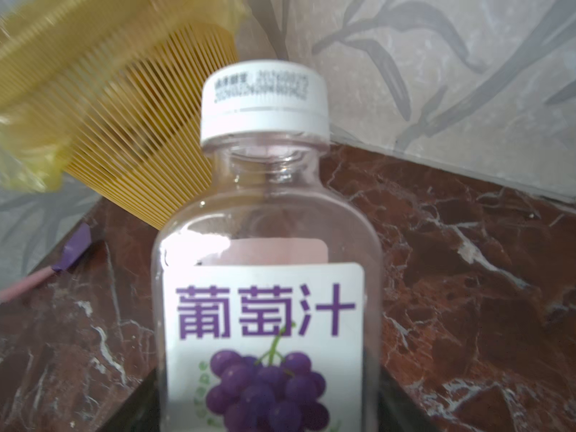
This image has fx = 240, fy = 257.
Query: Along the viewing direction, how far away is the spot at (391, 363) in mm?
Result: It's 266mm away.
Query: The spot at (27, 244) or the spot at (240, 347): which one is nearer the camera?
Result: The spot at (240, 347), I think.
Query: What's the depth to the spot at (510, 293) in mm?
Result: Estimated at 276mm.
